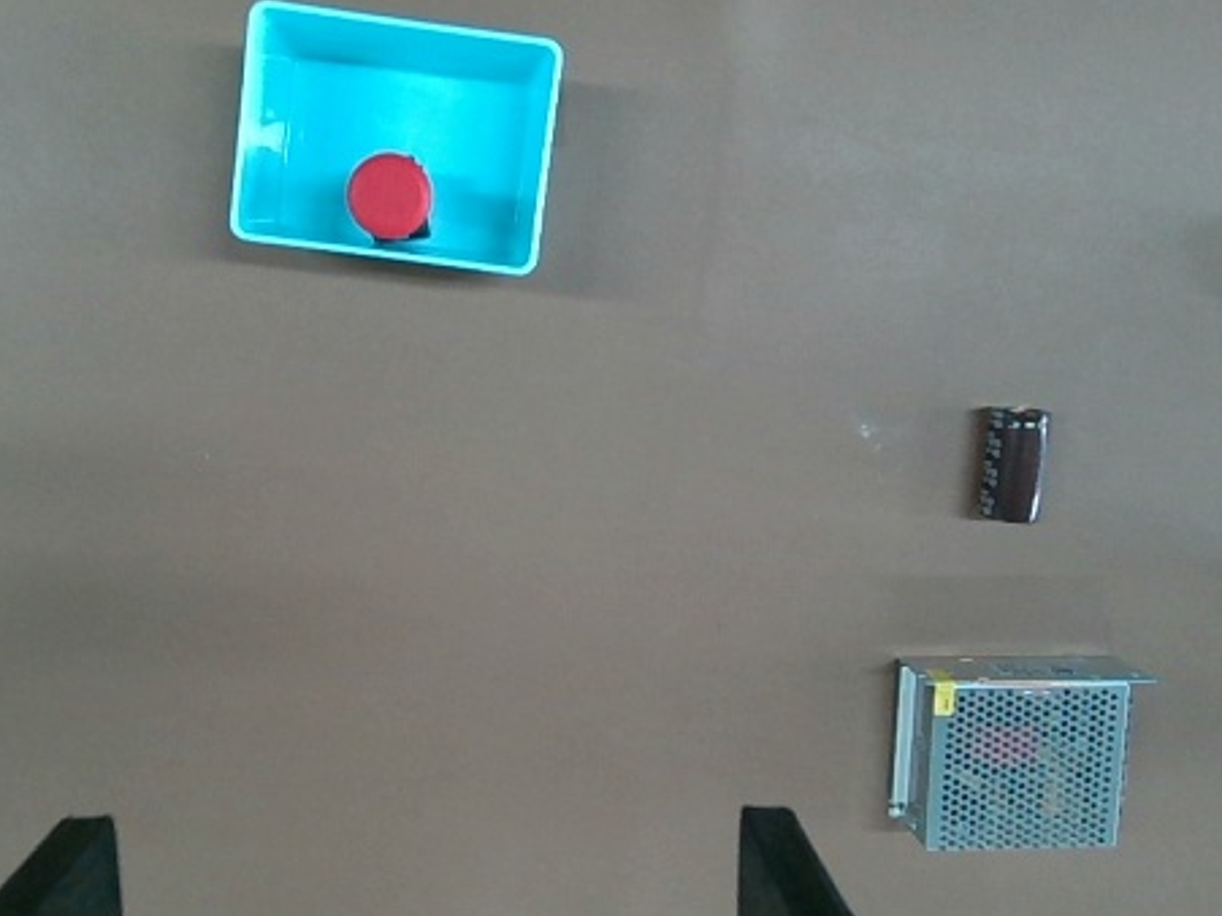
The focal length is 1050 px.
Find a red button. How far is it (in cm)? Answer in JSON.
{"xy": [388, 185], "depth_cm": 47.7}
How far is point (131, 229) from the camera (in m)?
0.552
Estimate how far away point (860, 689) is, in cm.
60.0
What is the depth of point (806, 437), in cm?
57.9
